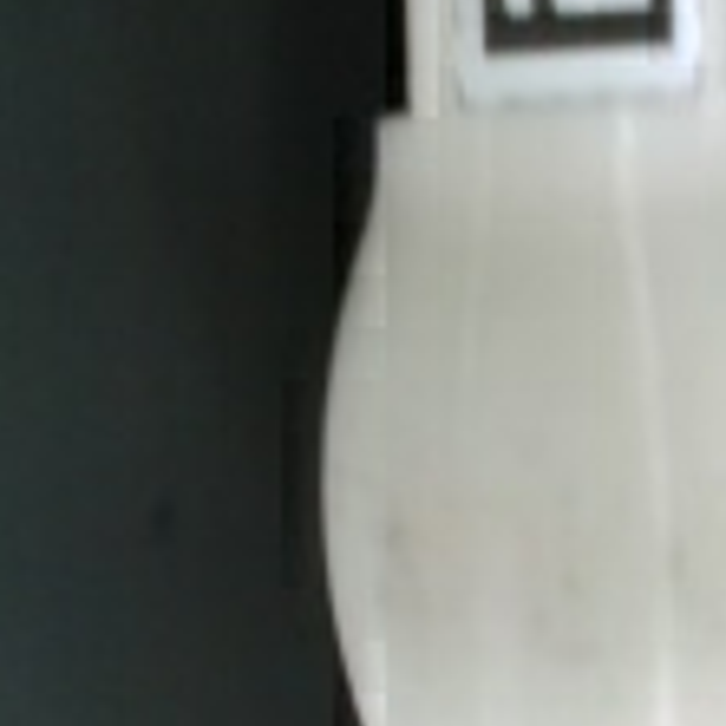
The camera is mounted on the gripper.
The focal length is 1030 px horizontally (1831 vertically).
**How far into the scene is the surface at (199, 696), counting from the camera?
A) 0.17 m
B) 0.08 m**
A)

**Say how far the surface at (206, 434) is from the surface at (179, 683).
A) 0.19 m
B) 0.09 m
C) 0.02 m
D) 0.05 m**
C)

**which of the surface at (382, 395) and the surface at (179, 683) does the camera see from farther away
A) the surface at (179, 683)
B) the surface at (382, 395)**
A)

